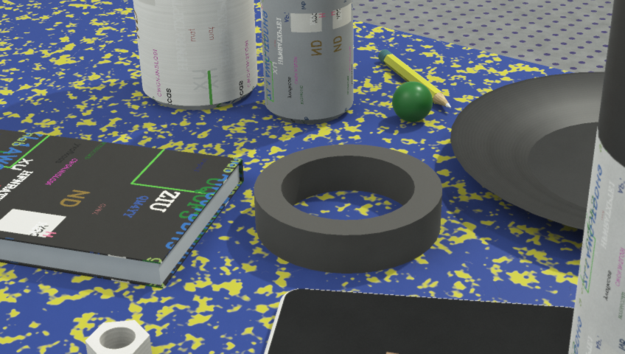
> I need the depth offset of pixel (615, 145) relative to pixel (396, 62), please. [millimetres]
Depth difference is -468 mm.
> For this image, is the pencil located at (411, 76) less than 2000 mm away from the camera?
yes
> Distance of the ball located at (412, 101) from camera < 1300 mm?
yes
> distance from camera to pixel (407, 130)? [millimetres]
682 mm or so.
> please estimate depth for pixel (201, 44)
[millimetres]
About 690 mm.
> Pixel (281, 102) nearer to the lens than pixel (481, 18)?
yes
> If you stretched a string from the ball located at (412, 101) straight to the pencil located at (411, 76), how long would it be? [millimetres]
Somewhere around 74 mm.
